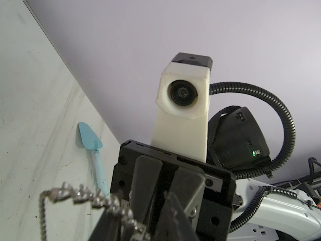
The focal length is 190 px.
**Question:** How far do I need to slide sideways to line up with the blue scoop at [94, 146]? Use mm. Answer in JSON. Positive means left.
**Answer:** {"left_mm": 139}

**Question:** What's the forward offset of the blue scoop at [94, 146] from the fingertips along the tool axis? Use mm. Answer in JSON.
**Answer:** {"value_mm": 334}

